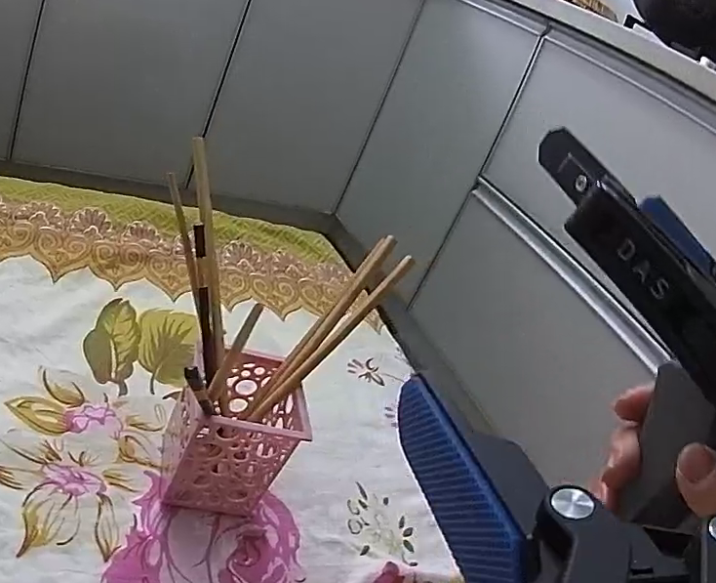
How much more depth does point column 576, row 267 have than point column 82, row 489?
23.1 inches
I'd like the distance from the camera to point column 294, row 148.
54.0 inches
Compute the depth of point column 343, row 17 in camera coordinates.
47.9 inches
Could you estimate how far point column 204, row 115 is from the camera?
47.8 inches
Guess how far point column 103, row 484 is from the lens.
15.0 inches
how far between point column 576, row 267 and point column 82, row 489
32.2 inches
Work out how far point column 44, row 395 is from the camera's viewpoint.
16.1 inches
